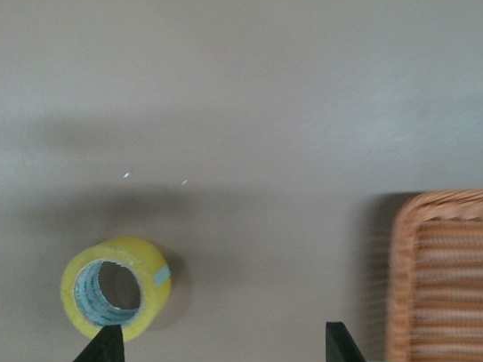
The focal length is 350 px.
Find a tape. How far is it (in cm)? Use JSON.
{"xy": [90, 311], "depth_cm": 36.2}
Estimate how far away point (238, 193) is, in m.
0.379
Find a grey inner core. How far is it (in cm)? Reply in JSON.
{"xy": [106, 291], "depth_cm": 39.6}
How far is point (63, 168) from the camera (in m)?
0.393
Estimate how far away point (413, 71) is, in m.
0.348
